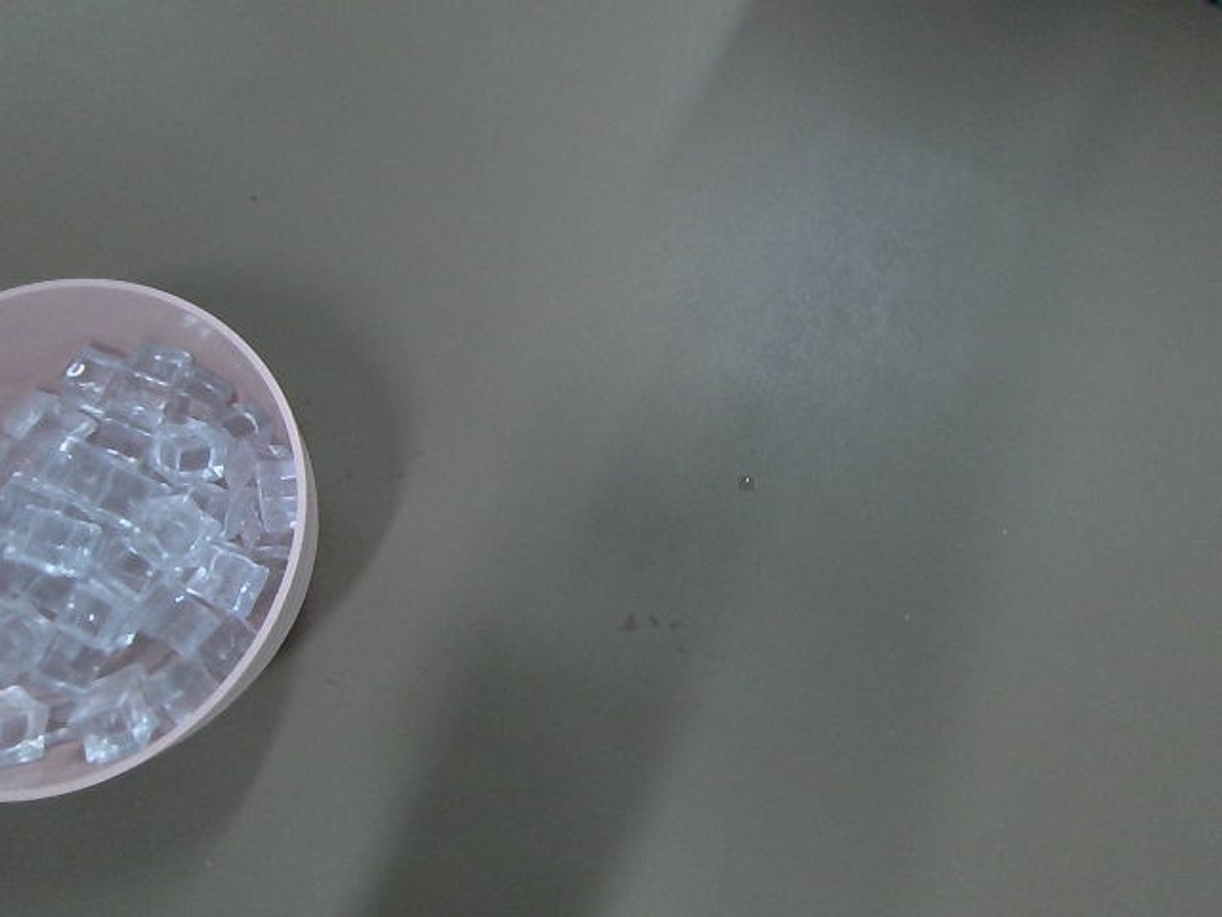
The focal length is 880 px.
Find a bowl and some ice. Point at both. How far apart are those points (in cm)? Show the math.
Bowl: pixel (58, 316), depth ≈ 37.3 cm
Ice: pixel (23, 715), depth ≈ 34.5 cm
Offset across the image ≈ 16.1 cm
Depth offset = 37.3 - 34.5 = 2.8 cm
Straight-line distance = √(offset across the image² + depth offset²) = √(16.1² + 2.8²) = 16.3 cm
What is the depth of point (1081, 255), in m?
0.46
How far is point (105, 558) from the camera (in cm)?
35.7
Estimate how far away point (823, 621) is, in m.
0.41
